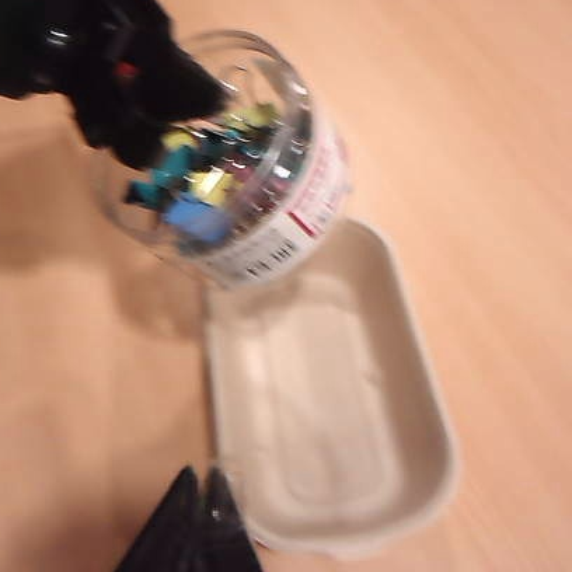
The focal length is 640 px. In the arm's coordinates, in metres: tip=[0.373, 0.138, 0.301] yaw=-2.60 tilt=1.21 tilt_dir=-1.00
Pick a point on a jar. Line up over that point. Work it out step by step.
Jar: pixel (239, 187)
Spot straight below the gripper: below the picture
Offset right in the picture ≈ -0.008 m
Offset up in the picture ≈ 0.148 m
Picture right, in the arm's axes = (cos(yaw), sin(yaw)) = (cos(-2.60), sin(-2.60)) = (-0.857, -0.516)
Picture up, in the arm's axes = (-sin(yaw), cos(yaw)) = (0.516, -0.857)
Move = offset right × picture right + offset up × picture up = -0.008 × (-0.857, -0.516) + 0.148 × (0.516, -0.857) = (0.083, -0.123) m
New position = tip + move = (0.373, 0.138) + (0.083, -0.123) = (0.456, 0.015) m
Length of the move = √(0.083² + (-0.123)²) = 0.148 m
Lined up before moving (within 0.02 m)? 0.148 ≥ 0.02, so no
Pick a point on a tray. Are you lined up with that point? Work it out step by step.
Tray: pixel (330, 404)
Spot straight below the gripper: below the picture
Offset right in the picture ≈ 0.033 m
Offset up in the picture ≈ 0.120 m
Picture right, in the arm's axes = (cos(yaw), sin(yaw)) = (cos(-2.60), sin(-2.60)) = (-0.857, -0.516)
Picture up, in the arm's axes = (-sin(yaw), cos(yaw)) = (0.516, -0.857)
Move = offset right × picture right + offset up × picture up = 0.033 × (-0.857, -0.516) + 0.120 × (0.516, -0.857) = (0.034, -0.120) m
New position = tip + move = (0.373, 0.138) + (0.034, -0.120) = (0.407, 0.018) m
Length of the move = √(0.034² + (-0.120)²) = 0.125 m
Lined up (within 0.02 m)? 0.125 ≥ 0.02, so no
